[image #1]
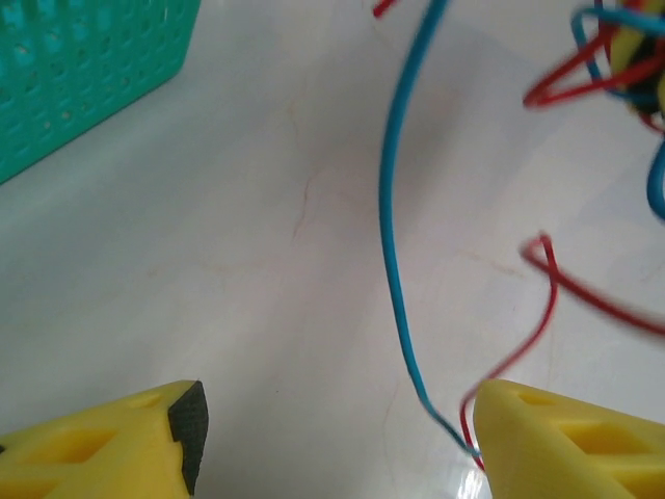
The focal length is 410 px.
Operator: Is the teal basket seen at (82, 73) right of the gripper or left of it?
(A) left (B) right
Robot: (A)
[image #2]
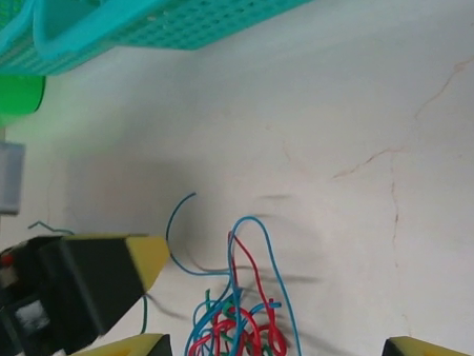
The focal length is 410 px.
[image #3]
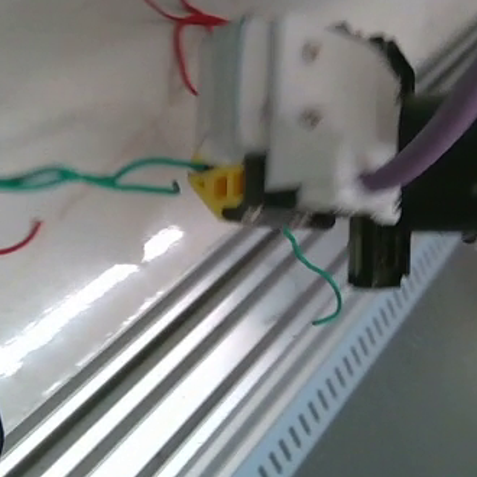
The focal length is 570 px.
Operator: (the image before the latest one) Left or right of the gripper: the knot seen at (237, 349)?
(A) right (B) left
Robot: (B)
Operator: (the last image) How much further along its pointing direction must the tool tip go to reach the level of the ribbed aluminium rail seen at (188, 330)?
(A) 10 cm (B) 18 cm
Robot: (B)
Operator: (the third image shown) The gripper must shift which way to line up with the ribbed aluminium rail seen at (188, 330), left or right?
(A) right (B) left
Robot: (B)
